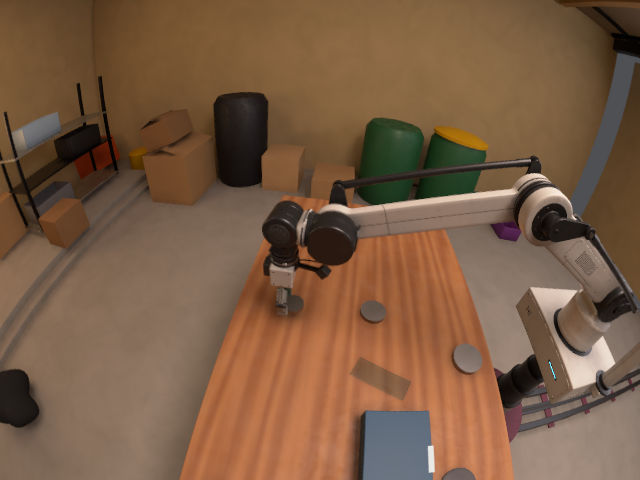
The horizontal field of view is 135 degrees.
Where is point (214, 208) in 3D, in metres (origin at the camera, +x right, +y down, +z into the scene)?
(-1.012, -0.302, 2.458)

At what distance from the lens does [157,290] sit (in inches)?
63.77

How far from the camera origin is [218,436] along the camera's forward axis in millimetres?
422

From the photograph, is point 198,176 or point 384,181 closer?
point 384,181

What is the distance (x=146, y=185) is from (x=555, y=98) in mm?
5181

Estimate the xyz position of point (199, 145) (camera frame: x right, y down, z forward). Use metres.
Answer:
(-1.182, -0.927, 2.373)

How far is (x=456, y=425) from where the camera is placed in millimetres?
462

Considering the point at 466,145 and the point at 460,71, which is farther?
the point at 460,71

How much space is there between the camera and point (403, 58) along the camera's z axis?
93.13 inches

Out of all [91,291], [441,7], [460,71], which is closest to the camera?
[91,291]

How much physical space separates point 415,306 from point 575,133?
404.6cm

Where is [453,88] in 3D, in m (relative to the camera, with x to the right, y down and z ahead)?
(1.505, -1.708, 2.474)

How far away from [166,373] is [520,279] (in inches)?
111.42

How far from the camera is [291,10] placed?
214.2cm

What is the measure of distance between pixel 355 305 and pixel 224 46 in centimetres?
315.3

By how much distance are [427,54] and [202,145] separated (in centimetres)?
256.5

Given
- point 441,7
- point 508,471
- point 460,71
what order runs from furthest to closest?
1. point 460,71
2. point 441,7
3. point 508,471

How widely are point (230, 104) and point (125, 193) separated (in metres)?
1.524

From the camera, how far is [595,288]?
1.320ft

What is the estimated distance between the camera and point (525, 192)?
37.9cm

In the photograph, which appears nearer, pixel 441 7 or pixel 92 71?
pixel 441 7

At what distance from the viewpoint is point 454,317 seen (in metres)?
0.717

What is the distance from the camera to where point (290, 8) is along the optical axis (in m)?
2.128
